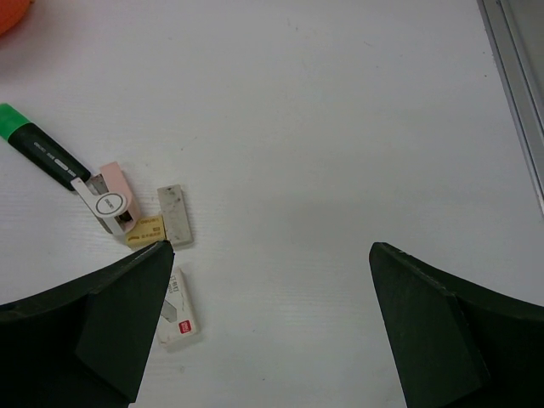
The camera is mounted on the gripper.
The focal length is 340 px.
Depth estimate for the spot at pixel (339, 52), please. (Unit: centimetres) 40.1
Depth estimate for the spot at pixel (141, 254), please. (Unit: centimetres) 12.4
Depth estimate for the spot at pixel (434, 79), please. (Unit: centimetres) 40.8
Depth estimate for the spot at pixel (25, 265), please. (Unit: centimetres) 27.1
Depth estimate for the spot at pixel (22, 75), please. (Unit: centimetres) 33.1
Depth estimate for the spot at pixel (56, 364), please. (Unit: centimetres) 7.2
